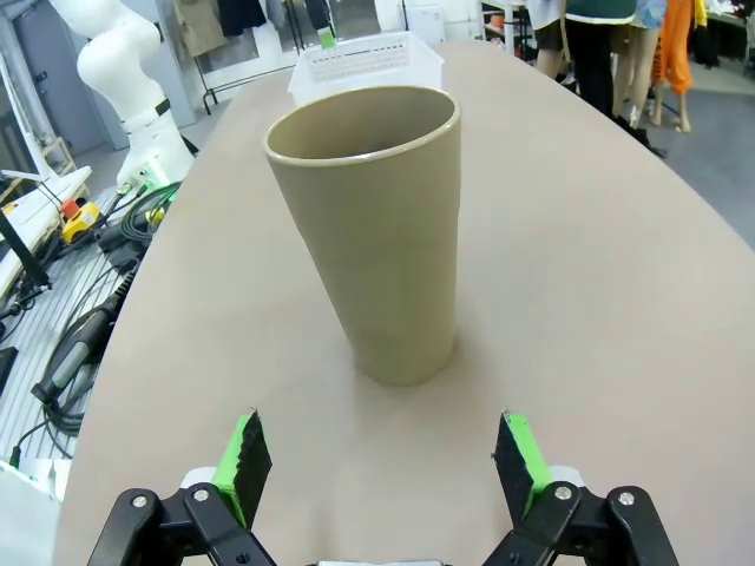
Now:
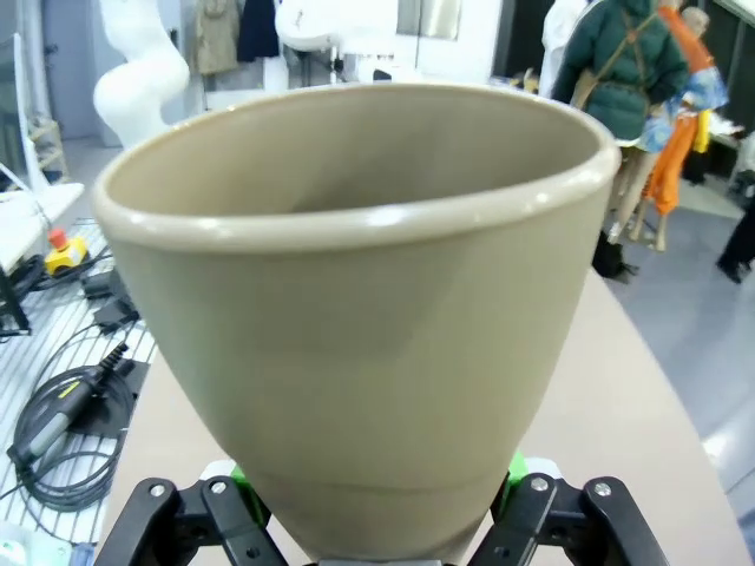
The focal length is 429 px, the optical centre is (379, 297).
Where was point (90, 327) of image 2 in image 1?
[108, 271]
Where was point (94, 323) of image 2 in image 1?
[112, 267]
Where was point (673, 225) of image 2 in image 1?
[694, 107]
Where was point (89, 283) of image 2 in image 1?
[103, 237]
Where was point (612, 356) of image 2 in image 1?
[614, 160]
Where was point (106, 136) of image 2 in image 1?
[117, 140]
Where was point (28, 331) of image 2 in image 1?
[50, 287]
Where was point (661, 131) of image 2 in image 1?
[655, 6]
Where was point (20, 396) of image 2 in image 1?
[49, 351]
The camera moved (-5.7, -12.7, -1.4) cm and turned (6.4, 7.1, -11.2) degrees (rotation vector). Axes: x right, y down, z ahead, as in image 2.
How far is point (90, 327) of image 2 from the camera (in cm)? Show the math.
In image 1: (108, 271)
Lens distortion: too large to triangulate
Depth by eye ≈ 61.9 cm
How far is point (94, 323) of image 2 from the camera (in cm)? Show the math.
In image 1: (112, 267)
Lens distortion: too large to triangulate
Depth by eye ≈ 64.0 cm
